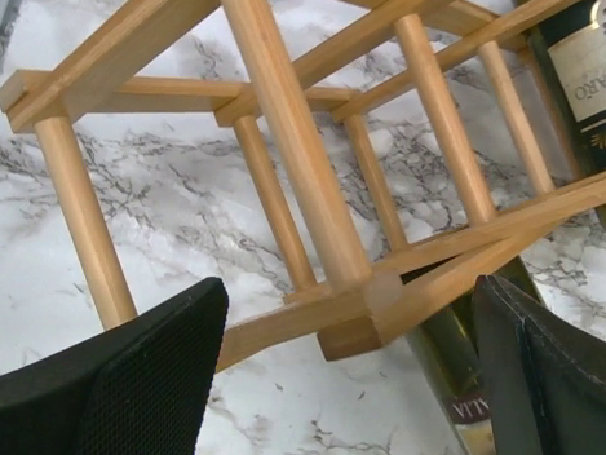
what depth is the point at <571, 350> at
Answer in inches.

Its depth is about 3 in.

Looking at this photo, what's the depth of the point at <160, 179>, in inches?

It's 15 in away.

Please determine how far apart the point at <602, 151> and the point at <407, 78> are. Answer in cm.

The distance is about 12 cm.

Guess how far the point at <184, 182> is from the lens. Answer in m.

0.38 m, roughly.

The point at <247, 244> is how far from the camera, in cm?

38 cm, roughly.

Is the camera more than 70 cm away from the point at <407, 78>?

No.

